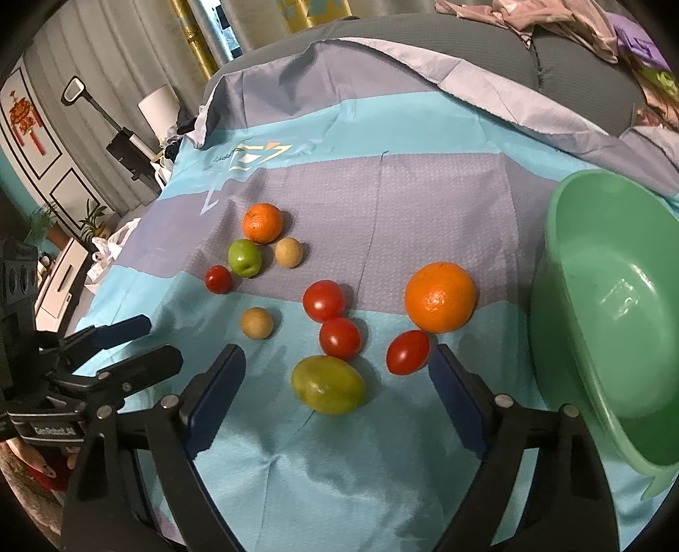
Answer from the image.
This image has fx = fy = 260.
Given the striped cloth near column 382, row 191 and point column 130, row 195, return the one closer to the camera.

the striped cloth near column 382, row 191

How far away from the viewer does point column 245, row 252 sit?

approximately 22.7cm

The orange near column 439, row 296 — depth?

approximately 14.0cm

